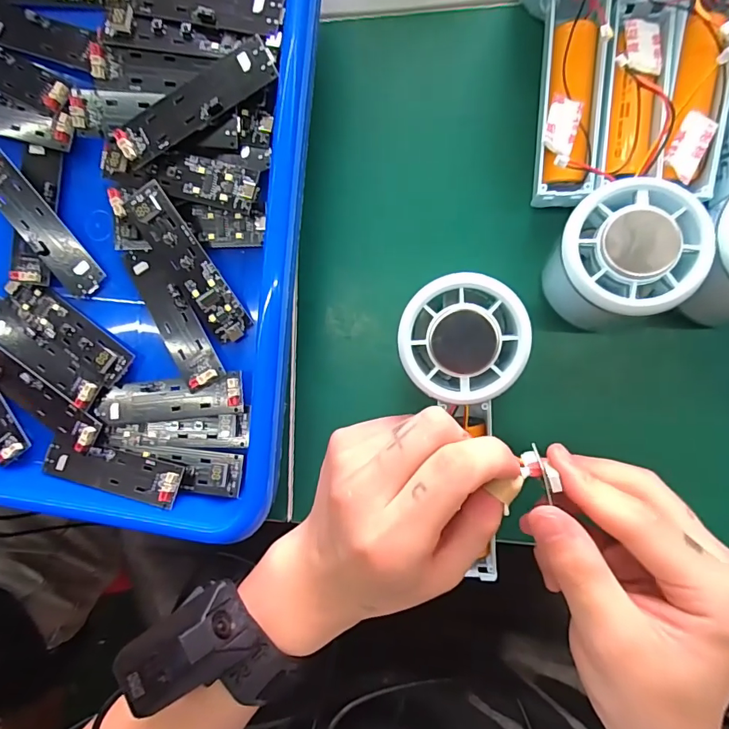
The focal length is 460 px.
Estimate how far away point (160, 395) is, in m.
0.25
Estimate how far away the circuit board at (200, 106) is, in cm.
23.7
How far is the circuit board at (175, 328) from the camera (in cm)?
25.8
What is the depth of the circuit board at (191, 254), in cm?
25.2
